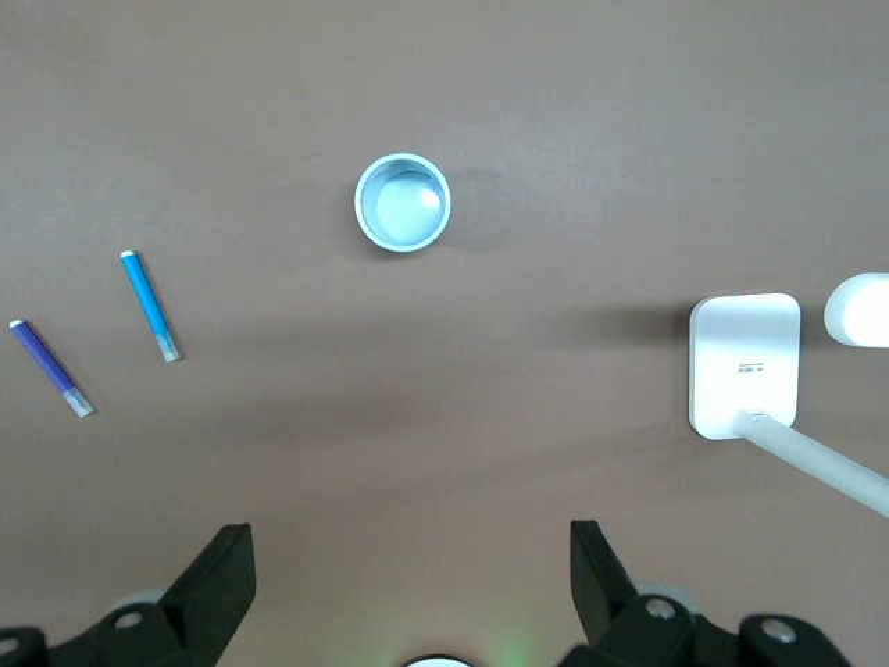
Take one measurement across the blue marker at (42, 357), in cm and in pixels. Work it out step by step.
Real span ≈ 13.1 cm
Endpoints: (14, 321), (87, 413)
Apparent span = √((87 − 14)² + (413 − 321)²) = 117 px
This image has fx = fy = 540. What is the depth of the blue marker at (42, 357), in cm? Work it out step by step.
Depth = focal length × real span ÷ apparent span = 540 × 13.1 ÷ 117 = 60.5 cm
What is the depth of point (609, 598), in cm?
11.3
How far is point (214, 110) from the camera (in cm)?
57.5
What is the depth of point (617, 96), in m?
0.569
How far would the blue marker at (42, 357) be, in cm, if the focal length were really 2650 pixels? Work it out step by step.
Depth = focal length × real span ÷ apparent span = 2650 × 13.1 ÷ 117 = 296.7 cm
